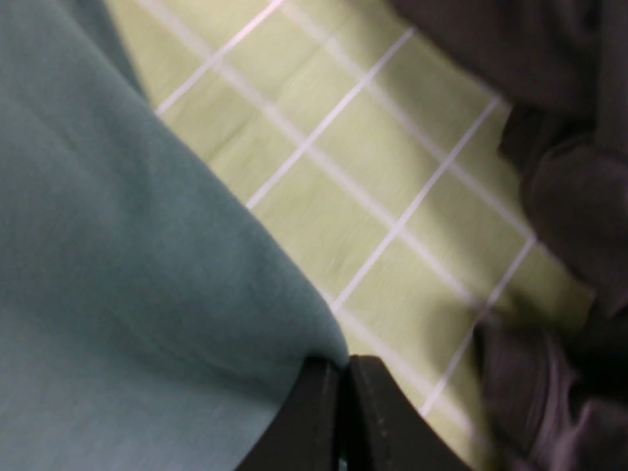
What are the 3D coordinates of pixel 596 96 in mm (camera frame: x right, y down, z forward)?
(92, -45, 194)

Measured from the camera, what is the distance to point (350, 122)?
226 mm

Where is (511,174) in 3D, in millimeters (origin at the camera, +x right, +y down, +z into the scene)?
(79, -24, 238)

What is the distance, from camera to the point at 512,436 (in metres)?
0.191

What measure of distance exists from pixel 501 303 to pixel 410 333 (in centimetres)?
3.8

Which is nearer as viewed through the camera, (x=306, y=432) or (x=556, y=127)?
(x=306, y=432)

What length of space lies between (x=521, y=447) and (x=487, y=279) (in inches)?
2.42

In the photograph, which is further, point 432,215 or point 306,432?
point 432,215

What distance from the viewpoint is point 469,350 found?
211 mm

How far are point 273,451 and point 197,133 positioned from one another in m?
0.149

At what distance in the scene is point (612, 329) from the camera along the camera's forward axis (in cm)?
18.9

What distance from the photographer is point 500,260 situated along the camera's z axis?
225 millimetres

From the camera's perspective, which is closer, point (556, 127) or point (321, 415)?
point (321, 415)

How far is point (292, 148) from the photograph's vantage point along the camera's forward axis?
0.217 metres

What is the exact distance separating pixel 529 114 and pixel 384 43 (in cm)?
6.4

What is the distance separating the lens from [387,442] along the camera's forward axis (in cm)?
8.1

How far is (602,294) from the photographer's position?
7.24 inches

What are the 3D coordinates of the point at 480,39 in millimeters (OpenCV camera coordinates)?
(62, -73, 223)

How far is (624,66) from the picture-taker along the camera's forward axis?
175mm

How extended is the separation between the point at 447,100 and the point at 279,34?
2.81 inches
